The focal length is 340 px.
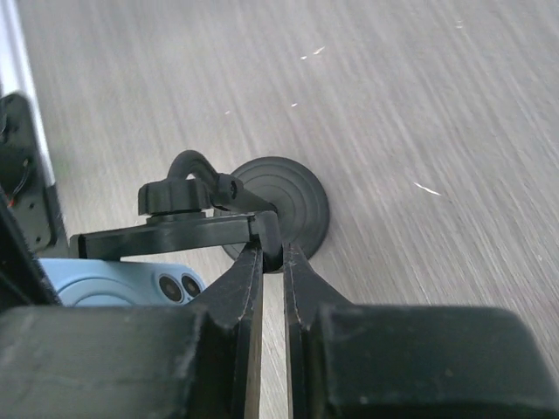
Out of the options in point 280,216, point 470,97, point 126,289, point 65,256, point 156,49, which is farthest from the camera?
point 156,49

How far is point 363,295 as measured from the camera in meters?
0.317

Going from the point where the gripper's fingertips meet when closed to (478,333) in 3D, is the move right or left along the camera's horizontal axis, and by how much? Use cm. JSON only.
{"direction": "right", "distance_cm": 2.2}

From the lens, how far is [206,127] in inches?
14.59

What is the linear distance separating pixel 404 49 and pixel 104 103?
0.340 meters

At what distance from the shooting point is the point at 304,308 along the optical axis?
0.076m

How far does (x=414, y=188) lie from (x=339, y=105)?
113 mm

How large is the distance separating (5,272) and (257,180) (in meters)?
0.246

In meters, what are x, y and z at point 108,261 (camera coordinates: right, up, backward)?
(-0.072, -0.022, -0.142)

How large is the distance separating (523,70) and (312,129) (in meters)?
0.212

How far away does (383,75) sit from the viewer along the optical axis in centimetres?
35.0

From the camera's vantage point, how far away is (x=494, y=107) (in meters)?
0.327

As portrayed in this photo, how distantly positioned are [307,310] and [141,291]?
0.349 ft

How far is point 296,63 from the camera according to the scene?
367 millimetres

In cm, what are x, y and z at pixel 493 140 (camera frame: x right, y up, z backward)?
(20.2, 6.6, -32.3)

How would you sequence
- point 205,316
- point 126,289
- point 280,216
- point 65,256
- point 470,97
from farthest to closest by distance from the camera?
point 65,256 > point 470,97 > point 280,216 > point 126,289 > point 205,316

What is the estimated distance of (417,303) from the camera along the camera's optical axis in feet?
1.013

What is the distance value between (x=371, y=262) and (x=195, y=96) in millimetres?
258

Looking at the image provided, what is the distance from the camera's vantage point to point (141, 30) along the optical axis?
0.406 m

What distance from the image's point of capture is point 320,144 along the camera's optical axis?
1.141 feet

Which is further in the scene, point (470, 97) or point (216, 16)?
point (216, 16)

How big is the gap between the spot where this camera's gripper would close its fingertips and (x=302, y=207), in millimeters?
162

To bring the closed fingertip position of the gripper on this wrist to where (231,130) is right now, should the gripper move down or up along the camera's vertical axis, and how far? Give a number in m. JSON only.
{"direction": "up", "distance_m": 0.102}

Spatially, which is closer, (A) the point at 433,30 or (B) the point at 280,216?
(B) the point at 280,216

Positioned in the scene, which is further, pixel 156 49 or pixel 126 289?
pixel 156 49

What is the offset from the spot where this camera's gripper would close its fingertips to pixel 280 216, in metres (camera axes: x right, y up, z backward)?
(0.003, 0.012, -0.160)

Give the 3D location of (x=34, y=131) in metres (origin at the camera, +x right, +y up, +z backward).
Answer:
(-0.294, 0.093, -0.404)
